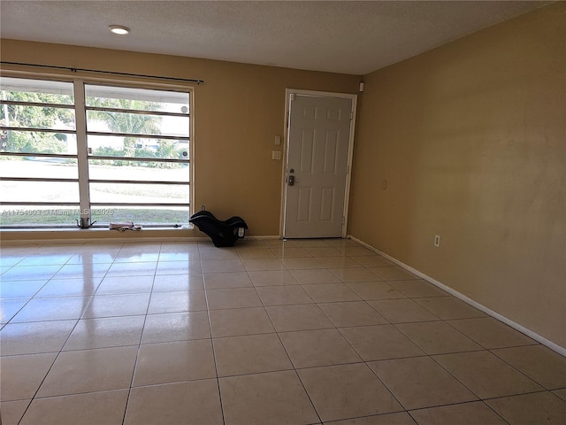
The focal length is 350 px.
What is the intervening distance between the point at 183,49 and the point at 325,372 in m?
3.79

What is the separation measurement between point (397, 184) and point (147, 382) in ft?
11.2

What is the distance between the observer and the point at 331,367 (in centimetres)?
210

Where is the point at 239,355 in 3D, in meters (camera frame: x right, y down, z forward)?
(-0.27, 0.89, 2.18)

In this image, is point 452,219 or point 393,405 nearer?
point 393,405

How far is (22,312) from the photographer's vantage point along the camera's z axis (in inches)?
102

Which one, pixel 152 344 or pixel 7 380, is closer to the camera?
pixel 7 380

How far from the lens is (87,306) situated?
2.73 meters

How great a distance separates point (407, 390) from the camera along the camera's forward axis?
1.92 meters

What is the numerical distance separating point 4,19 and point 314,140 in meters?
3.62

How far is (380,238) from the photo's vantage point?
15.1 feet

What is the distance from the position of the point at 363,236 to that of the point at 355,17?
2.96 meters

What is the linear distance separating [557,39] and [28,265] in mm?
4962

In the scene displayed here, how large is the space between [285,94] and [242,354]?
367cm

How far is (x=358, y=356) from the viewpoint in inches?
87.8

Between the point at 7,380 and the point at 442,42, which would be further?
the point at 442,42

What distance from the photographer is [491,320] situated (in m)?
2.85

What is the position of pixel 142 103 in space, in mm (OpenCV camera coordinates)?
(-1851, -1442, 4629)

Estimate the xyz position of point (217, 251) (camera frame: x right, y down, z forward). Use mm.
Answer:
(-839, 490, 4465)

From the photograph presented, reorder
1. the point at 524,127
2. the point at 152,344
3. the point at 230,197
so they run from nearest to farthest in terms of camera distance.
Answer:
the point at 152,344 < the point at 524,127 < the point at 230,197

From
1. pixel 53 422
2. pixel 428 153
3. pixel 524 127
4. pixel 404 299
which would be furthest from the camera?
pixel 428 153

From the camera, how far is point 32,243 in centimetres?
435

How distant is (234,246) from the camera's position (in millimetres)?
4715
